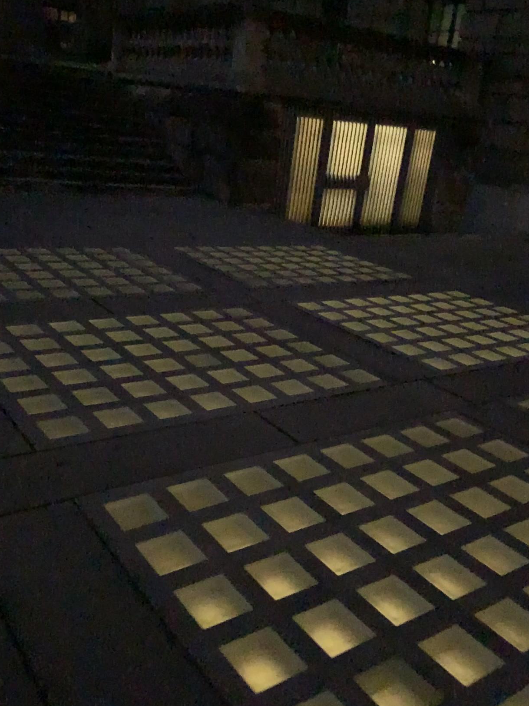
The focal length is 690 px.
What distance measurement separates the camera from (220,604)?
2150 millimetres

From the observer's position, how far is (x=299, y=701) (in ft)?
6.06

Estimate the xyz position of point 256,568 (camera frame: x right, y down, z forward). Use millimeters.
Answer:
(-26, 722, 2340)

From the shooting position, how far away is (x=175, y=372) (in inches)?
151

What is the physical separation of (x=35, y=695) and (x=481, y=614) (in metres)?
1.39

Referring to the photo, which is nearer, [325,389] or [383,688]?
[383,688]

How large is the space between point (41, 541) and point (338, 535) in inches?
41.3

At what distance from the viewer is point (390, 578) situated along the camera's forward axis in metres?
2.38

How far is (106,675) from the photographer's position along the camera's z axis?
183cm

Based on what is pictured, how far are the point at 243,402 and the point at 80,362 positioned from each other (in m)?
0.95

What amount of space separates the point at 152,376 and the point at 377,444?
1.26 meters

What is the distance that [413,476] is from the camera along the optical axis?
3087 millimetres

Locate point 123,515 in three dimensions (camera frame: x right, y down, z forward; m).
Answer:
(-0.51, 0.59, 2.51)

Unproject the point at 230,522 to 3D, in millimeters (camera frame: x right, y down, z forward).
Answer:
(-125, 627, 2570)

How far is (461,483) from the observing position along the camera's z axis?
3.09 metres

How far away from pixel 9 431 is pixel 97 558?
3.19ft

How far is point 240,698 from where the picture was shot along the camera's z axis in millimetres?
1820

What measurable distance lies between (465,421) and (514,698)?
190 cm

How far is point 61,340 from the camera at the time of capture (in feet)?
13.4
